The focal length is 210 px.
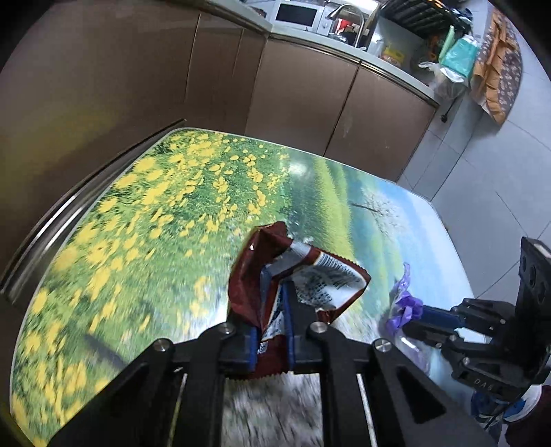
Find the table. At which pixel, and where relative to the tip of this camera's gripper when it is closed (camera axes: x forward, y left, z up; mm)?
(165, 213), offset (74, 114, 54)

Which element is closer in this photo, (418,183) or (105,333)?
(105,333)

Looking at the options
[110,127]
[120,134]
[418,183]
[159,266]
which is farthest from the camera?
[418,183]

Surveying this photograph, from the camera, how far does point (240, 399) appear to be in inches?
4.30

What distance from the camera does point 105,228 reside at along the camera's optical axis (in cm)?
17.1

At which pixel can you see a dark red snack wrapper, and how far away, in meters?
(293, 275), 0.112 meters

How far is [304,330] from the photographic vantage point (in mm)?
79

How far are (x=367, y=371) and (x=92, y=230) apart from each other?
0.837 feet

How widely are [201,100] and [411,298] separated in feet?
2.16

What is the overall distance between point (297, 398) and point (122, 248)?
7.75 inches

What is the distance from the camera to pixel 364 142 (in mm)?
952

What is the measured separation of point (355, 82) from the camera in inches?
29.64

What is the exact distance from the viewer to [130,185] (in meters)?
0.22

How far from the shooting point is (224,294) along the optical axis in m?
0.16

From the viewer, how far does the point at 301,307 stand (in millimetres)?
94

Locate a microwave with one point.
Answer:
(297, 15)

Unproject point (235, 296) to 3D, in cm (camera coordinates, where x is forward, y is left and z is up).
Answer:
(8.4, 1.5, -2.7)

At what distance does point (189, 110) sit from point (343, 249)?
52.7 cm

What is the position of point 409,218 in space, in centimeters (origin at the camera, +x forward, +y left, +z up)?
(32.0, -24.3, 2.3)

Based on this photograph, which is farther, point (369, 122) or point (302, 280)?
point (369, 122)
